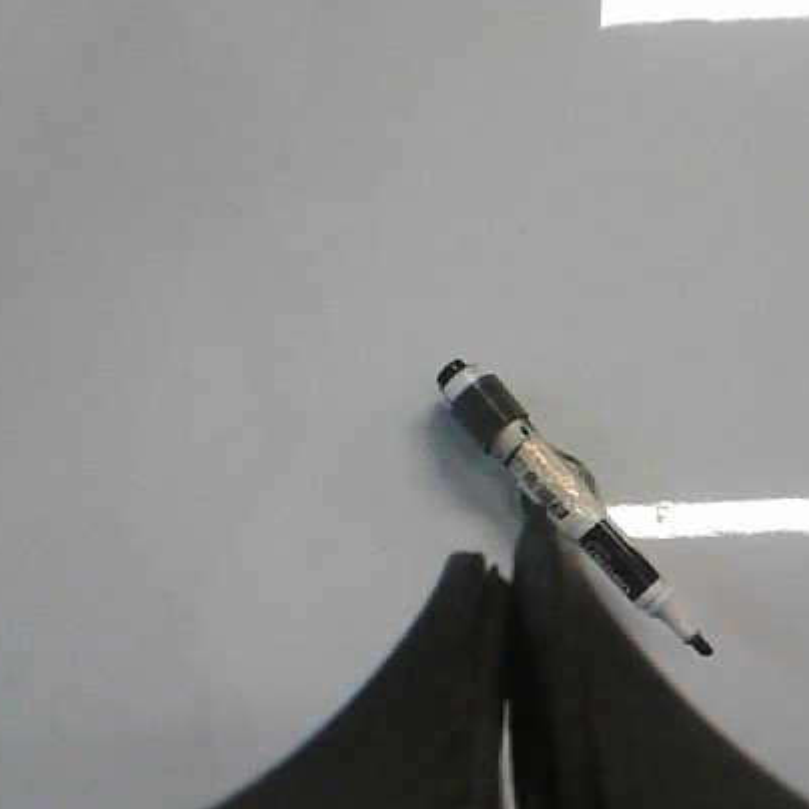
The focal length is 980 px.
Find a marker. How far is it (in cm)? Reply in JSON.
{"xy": [489, 413], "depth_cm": 35.5}
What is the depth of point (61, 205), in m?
0.39
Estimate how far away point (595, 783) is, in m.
0.07
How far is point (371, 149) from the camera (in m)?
0.40
